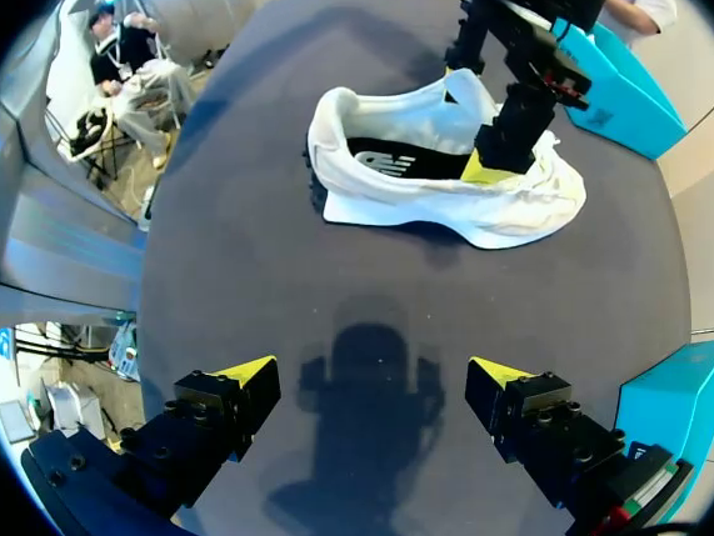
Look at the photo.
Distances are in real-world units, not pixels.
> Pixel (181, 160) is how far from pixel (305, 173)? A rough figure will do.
207 mm
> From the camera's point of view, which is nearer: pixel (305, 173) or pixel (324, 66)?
pixel (305, 173)
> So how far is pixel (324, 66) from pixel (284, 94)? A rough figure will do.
82 mm
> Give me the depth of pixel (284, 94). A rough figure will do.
308 mm
